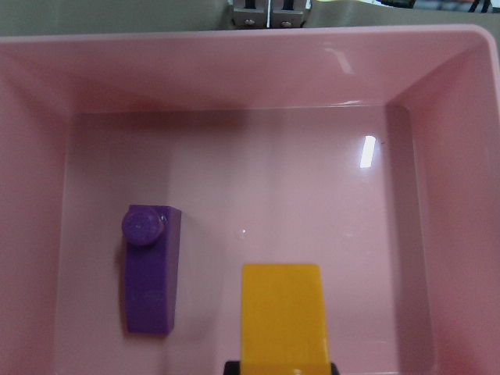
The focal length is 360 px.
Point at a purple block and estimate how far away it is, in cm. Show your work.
Pixel: (150, 226)
Edges: (145, 333), (152, 206)
Size in the image = sqrt((152 - 145)^2 + (333 - 206)^2) = 127 px
Physical size: about 9.4 cm
Distance from the camera = focal length * physical size / size in the image = 360 * 9.4 / 127 = 26.6 cm
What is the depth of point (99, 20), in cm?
33.7
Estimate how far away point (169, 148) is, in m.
0.31
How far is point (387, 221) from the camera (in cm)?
30.0
